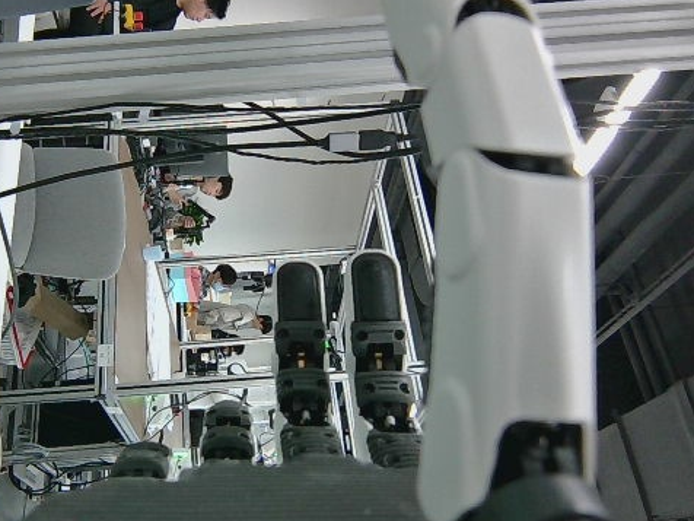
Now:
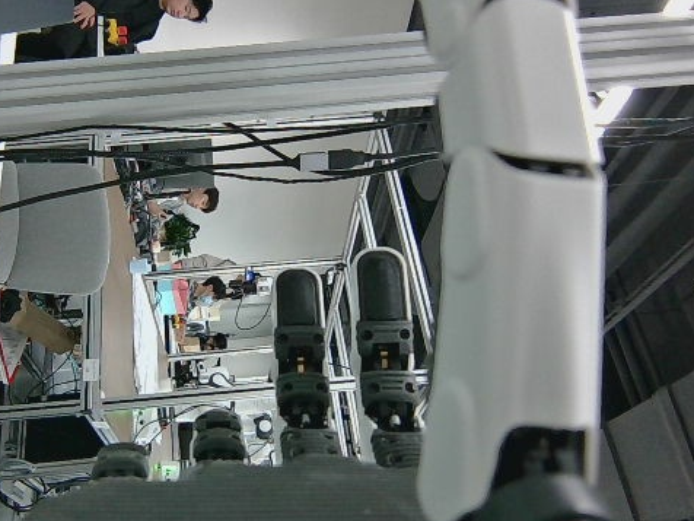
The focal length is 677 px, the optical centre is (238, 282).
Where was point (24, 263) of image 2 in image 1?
[40, 247]
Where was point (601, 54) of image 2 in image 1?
[631, 35]
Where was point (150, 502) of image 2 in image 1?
on the gripper
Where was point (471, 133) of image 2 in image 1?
moved
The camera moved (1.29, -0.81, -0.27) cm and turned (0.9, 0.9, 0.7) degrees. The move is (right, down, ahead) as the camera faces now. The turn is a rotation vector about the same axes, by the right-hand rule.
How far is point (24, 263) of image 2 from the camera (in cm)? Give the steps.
Match in image 1: (40, 247)
Lens distortion: small
Corrected for the turn = (40, 247) rotated by (-0.9, -0.9, -0.7) degrees = (28, 260)
Parallax in x = 28 - 24 = 4 px, too small to triangulate
Depth by eye ≈ 179.2 cm
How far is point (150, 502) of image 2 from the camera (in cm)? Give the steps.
Match in image 1: it moves with the camera, so can't triangulate
Depth by eye ≈ 10.2 cm
